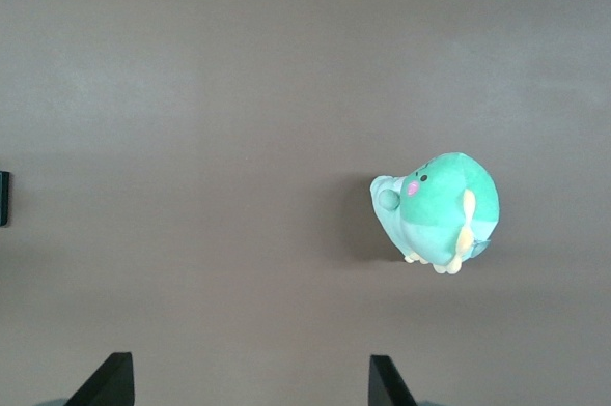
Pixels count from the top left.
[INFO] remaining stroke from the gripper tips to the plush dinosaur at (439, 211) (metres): 0.261
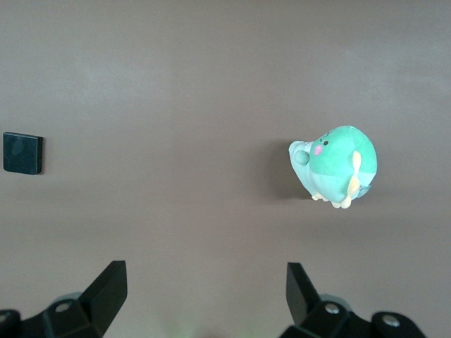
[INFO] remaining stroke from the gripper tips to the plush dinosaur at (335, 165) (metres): 0.260
